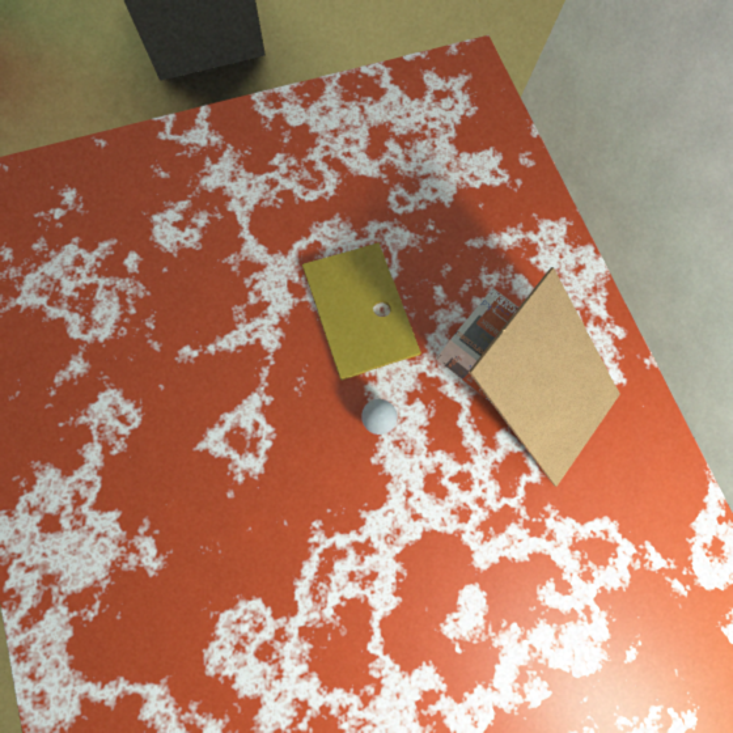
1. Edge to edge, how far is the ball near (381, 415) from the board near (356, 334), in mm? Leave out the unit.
42
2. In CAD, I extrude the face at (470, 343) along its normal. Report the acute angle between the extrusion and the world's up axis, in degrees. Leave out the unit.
1
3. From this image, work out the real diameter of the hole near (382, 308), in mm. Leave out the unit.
23
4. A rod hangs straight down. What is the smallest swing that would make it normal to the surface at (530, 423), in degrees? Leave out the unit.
37
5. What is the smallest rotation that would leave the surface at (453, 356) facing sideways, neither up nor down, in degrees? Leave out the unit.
0
